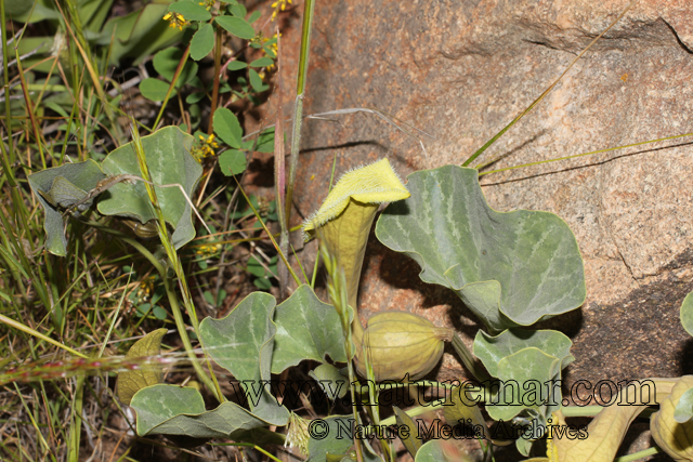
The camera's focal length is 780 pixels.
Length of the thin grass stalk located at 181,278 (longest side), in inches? 4
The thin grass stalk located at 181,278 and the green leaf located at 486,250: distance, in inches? 4
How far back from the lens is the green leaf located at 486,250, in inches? 11
